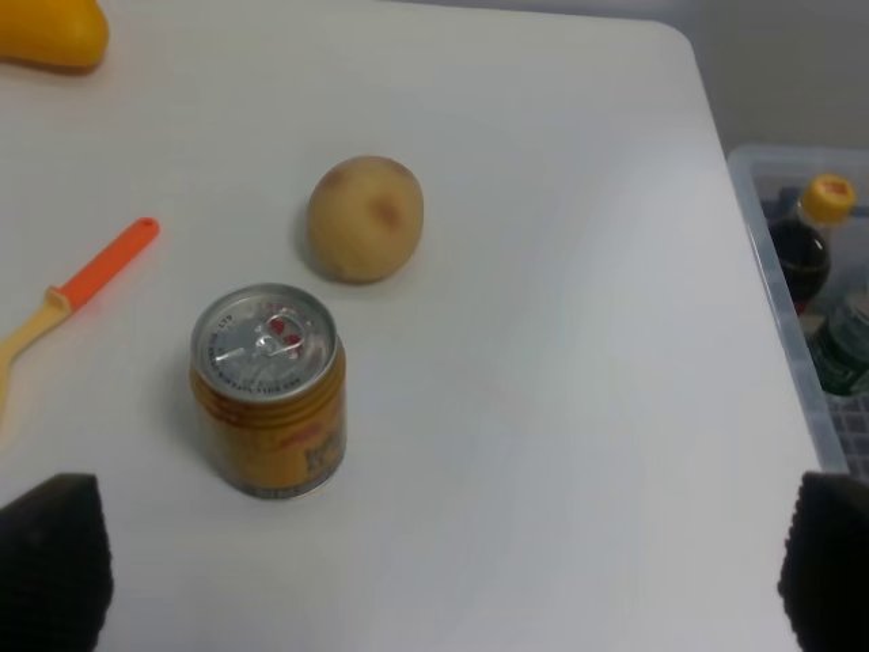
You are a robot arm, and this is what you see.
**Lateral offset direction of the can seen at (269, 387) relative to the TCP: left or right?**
Left.

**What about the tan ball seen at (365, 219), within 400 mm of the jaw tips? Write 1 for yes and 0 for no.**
1

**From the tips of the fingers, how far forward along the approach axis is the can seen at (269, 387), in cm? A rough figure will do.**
20 cm.

